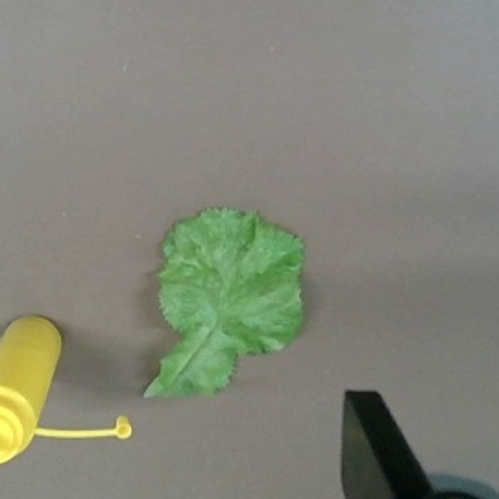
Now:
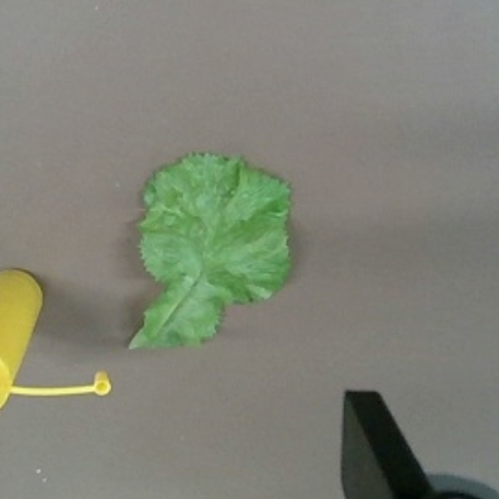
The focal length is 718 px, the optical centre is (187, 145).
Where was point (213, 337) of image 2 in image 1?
[226, 387]
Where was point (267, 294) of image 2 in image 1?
[279, 346]
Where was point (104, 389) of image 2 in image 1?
[125, 432]
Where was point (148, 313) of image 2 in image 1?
[165, 361]
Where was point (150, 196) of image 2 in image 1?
[169, 248]
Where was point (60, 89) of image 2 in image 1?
[86, 143]
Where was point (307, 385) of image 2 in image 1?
[317, 437]
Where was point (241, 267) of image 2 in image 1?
[255, 318]
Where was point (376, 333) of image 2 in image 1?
[384, 387]
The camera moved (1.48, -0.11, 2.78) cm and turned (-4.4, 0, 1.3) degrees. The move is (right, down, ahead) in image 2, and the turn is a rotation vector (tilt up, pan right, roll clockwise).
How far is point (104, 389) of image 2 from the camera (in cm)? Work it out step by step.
In image 1: (125, 432)
Lens distortion: small
Corrected for the turn = (125, 432) rotated by (4.4, 0, -1.3) degrees = (132, 371)
Shift in x = 132 − 104 = 28 px
Pixels from centre = 132 − 187 = -55 px
Depth = (focal length × move right − pixels from centre × move ahead) ÷ shift = (718 × 1.48 − (-55) × 2.78) ÷ 28 = (1062.64 − (-152.9)) ÷ 28 = 1215.54 ÷ 28 = 43.4 cm
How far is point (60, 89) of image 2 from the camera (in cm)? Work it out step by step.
In image 1: (86, 143)
Lens distortion: small
Corrected for the turn = (86, 143) rotated by (4.4, 0, -1.3) degrees = (85, 90)
Shift in x = 85 − 60 = 25 px
Pixels from centre = 85 − 187 = -102 px
Depth = (focal length × move right − pixels from centre × move ahead) ÷ shift = (718 × 1.48 − (-102) × 2.78) ÷ 25 = (1062.64 − (-283.56)) ÷ 25 = 1346.2 ÷ 25 = 53.8 cm
